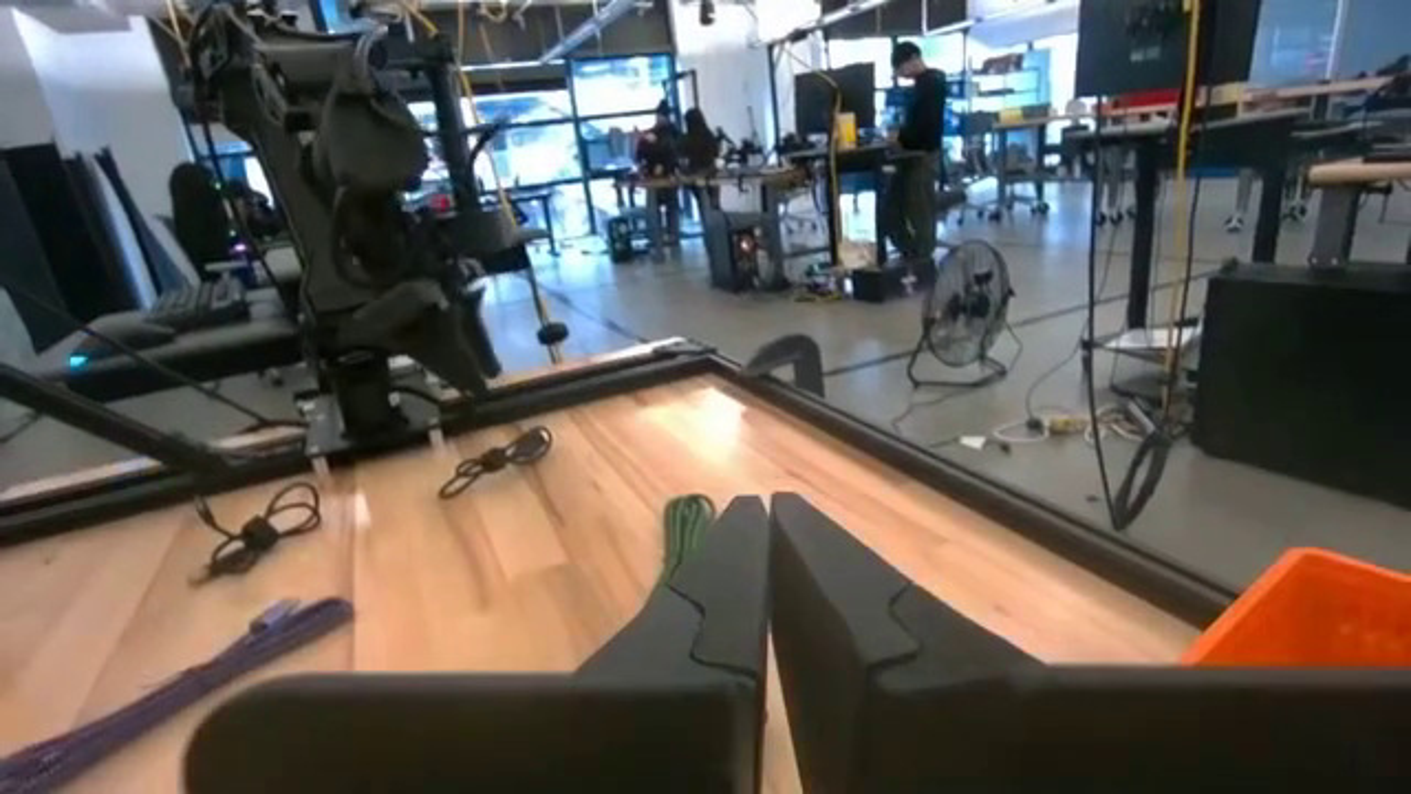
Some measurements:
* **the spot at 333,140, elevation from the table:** 27.8cm.
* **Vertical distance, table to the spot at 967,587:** 0.0cm.
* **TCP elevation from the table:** 20.2cm.
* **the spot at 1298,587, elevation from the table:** 6.7cm.
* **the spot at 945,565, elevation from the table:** 0.0cm.
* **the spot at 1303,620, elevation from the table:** 5.3cm.
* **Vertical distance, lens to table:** 26.0cm.
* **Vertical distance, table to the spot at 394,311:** 16.7cm.
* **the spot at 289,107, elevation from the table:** 30.4cm.
